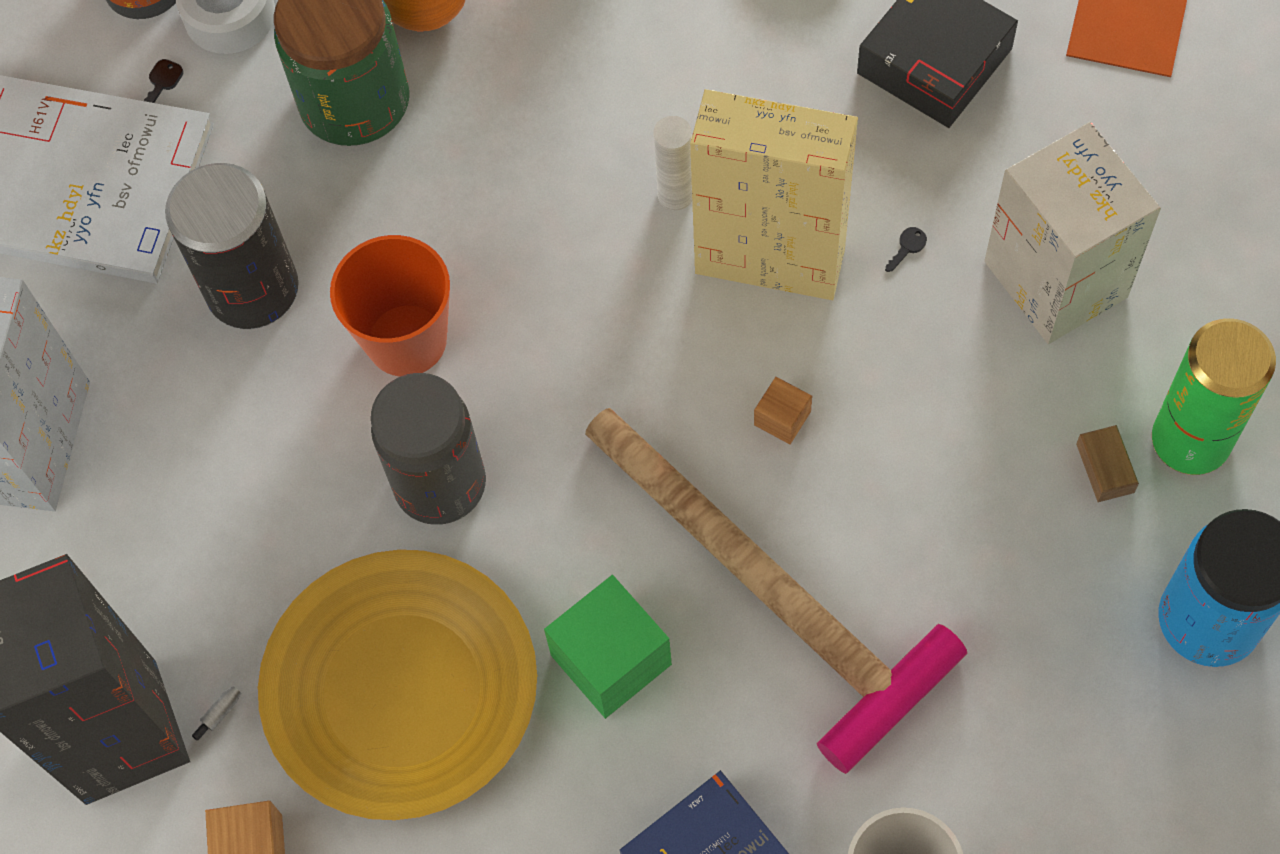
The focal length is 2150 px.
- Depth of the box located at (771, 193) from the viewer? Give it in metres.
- 1.37 m.
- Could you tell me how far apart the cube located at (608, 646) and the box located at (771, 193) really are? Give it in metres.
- 0.30 m.
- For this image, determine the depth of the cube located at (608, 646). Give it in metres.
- 1.33 m.
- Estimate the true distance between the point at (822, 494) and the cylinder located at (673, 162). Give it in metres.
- 0.25 m.
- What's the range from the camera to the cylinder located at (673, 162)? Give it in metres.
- 1.46 m.
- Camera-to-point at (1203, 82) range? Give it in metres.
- 1.54 m.
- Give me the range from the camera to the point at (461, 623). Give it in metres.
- 1.40 m.
